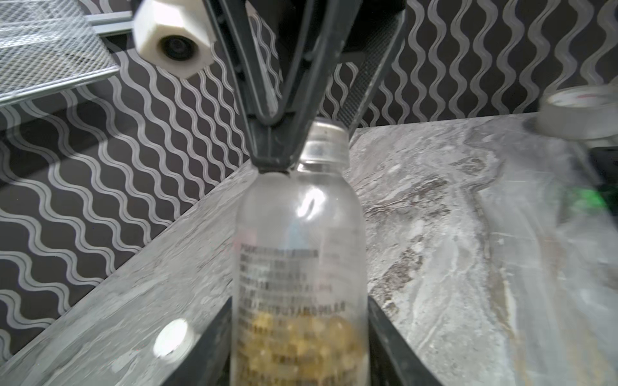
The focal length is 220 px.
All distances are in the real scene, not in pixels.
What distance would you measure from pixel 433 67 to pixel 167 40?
0.578 m

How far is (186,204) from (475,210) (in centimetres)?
63.3

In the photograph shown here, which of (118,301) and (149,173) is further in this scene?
(149,173)

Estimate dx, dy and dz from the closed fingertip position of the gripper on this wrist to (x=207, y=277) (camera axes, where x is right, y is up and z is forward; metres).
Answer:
(-0.155, -0.095, 0.256)

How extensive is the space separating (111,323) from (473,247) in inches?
20.57

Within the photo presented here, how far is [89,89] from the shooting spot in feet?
1.442

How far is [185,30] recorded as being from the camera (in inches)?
4.52

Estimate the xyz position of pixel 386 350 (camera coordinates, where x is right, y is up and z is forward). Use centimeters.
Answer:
(2.7, -5.1, 7.0)

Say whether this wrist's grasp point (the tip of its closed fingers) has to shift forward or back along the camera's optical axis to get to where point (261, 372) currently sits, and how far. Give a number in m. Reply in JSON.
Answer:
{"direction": "back", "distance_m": 0.032}

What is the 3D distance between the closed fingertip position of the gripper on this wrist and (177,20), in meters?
0.144

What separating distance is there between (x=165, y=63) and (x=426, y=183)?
381mm

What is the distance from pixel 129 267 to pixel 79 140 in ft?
0.844

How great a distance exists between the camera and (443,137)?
0.460 metres

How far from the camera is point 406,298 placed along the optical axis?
23.5 centimetres

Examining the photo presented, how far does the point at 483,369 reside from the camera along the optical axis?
0.175 meters

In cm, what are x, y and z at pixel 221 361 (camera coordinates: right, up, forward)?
(-2.7, -5.5, 7.0)

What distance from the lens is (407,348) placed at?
2.63 inches

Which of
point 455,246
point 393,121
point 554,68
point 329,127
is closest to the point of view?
point 329,127

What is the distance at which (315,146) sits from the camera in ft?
0.243

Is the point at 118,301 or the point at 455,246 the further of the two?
the point at 118,301

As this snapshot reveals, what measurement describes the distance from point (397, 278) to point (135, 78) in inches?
25.57

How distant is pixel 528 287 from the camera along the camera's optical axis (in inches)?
8.23

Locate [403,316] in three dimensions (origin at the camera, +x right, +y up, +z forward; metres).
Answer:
(0.103, -0.130, 0.221)

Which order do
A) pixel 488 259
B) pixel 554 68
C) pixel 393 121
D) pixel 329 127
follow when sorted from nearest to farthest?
pixel 329 127
pixel 488 259
pixel 554 68
pixel 393 121

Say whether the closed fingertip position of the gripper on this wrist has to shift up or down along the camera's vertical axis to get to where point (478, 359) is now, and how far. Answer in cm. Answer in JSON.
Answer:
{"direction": "down", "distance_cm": 8.9}

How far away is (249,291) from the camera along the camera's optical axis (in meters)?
0.068
